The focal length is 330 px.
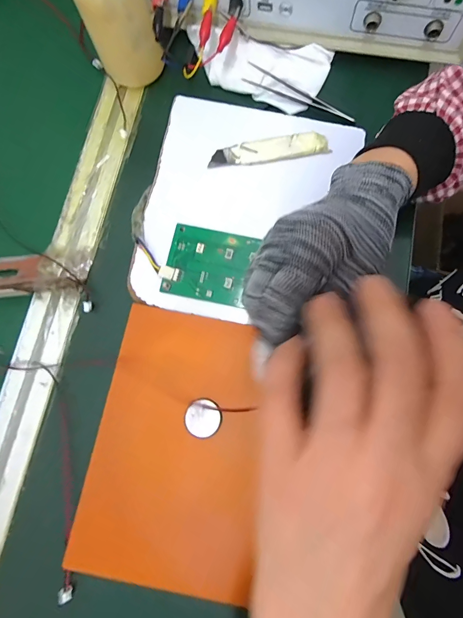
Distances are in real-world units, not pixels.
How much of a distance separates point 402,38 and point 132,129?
0.947 ft

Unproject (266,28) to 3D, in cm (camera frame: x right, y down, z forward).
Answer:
(3.7, -29.2, 32.0)

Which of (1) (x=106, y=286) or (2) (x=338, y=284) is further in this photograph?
(1) (x=106, y=286)

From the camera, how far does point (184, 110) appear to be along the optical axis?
31.8 centimetres

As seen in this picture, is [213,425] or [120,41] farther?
[120,41]

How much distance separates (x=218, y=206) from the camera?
0.30 m

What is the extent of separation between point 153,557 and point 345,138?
1.286ft

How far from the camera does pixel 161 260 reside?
295mm

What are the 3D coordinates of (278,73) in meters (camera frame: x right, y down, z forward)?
(0.049, -0.243, 0.318)

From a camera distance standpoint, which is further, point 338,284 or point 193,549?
point 193,549

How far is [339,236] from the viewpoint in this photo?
0.17 m

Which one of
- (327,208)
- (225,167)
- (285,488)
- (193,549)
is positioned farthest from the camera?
(225,167)

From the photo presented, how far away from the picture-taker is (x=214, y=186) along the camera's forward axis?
304 millimetres

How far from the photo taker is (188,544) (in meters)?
0.27

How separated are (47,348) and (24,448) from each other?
0.08 metres

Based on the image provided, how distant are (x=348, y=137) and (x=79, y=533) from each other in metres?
0.40

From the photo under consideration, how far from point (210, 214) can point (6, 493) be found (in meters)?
0.29

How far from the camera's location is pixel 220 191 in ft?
0.99

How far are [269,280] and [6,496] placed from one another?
0.29 m

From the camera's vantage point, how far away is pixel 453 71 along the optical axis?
226 millimetres

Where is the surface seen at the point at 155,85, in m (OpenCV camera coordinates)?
(-0.080, -0.242, 0.347)

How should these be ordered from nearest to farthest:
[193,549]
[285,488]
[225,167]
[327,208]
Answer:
[285,488] → [327,208] → [193,549] → [225,167]

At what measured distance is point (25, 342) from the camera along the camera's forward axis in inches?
12.42
